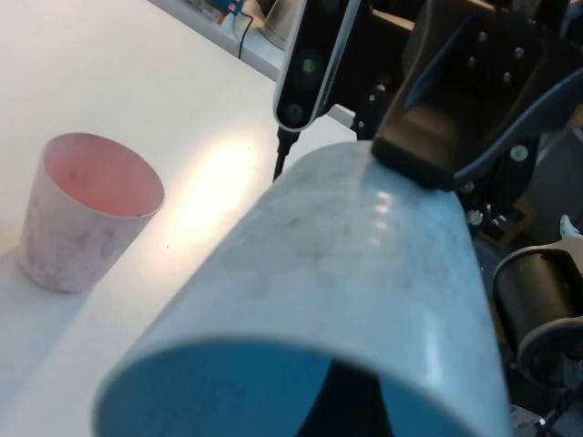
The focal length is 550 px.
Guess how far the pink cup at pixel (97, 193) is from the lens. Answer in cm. approximately 35.9 cm
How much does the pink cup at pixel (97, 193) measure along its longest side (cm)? approximately 9.7 cm
